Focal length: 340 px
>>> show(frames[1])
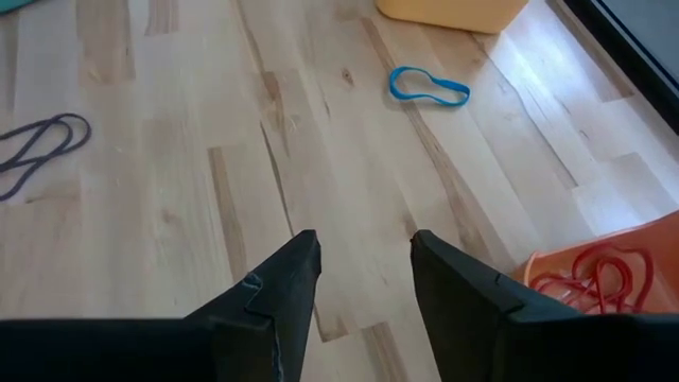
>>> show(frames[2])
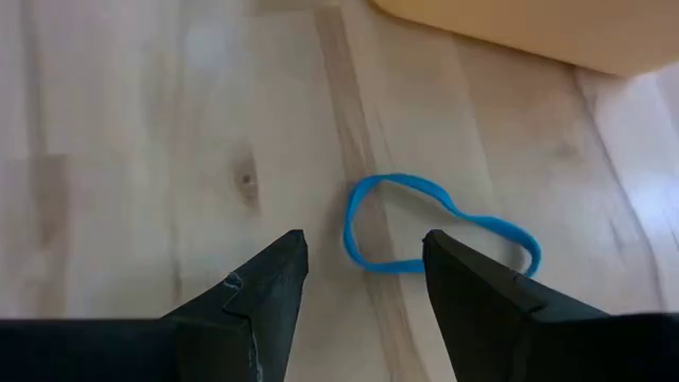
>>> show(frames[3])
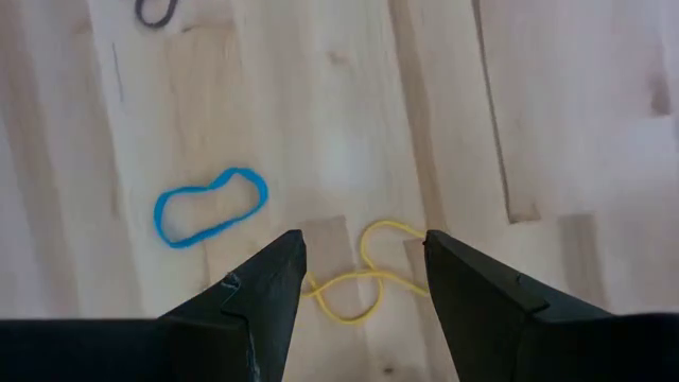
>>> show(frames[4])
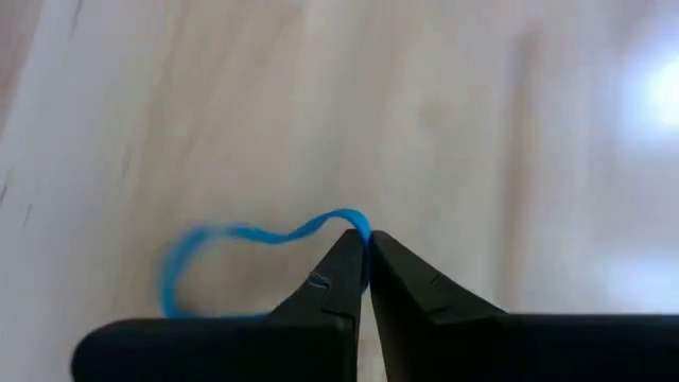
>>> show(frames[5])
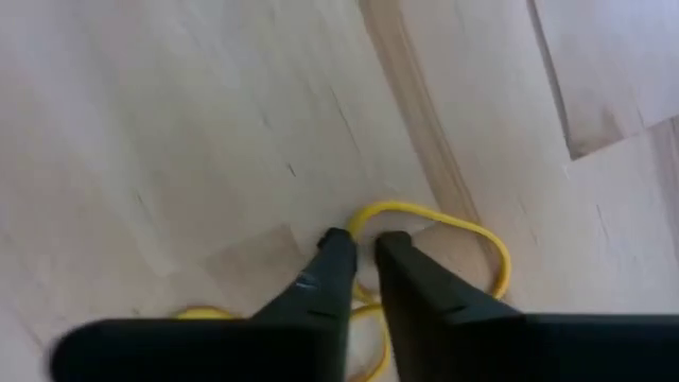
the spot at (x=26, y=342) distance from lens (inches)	4.0
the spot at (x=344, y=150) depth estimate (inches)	3.7
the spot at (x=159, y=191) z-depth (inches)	3.7
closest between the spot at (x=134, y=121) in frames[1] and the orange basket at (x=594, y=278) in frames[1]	orange basket at (x=594, y=278) in frames[1]
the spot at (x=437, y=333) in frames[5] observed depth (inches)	2.4
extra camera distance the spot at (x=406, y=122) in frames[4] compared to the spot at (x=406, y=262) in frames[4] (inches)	2.0
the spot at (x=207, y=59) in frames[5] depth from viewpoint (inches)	3.4
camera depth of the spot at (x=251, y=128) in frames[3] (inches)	7.9
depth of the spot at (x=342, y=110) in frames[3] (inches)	7.6
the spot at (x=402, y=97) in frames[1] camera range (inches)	11.6
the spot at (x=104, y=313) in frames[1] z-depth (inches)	8.1
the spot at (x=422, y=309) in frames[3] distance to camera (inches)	7.6
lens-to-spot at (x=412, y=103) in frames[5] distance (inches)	3.6
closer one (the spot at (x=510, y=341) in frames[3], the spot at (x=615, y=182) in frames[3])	spot at (x=510, y=341) in frames[3]
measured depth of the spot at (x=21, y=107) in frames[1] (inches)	10.2
